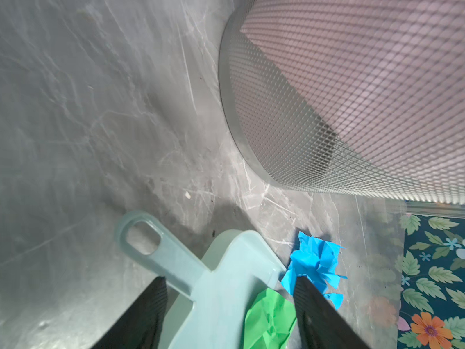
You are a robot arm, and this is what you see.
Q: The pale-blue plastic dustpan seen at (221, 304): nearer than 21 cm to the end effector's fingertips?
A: yes
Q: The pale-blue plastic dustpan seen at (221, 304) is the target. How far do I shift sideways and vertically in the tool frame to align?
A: left 0.8 cm, then down 8.7 cm
